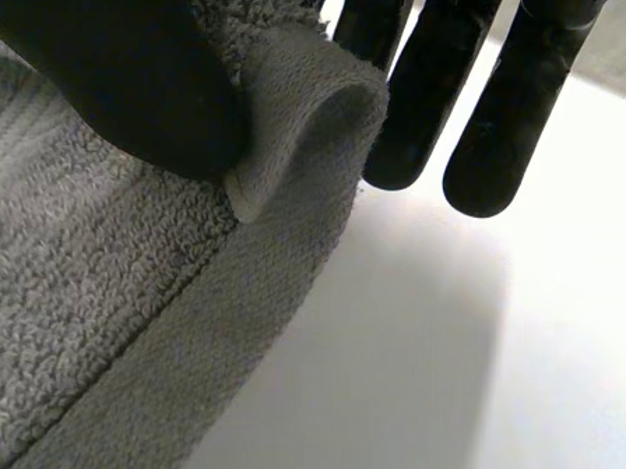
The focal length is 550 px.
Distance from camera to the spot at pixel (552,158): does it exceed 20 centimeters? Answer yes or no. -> Yes
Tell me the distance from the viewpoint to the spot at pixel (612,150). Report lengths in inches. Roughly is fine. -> Approximately 17 inches.
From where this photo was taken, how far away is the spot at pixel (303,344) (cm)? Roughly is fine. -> Estimated at 28 centimeters.
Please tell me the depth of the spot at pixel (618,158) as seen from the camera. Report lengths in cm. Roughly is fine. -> Close to 43 centimeters.
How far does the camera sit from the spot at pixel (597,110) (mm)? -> The depth is 474 millimeters.
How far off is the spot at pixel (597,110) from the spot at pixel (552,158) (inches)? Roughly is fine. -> About 4 inches apart.
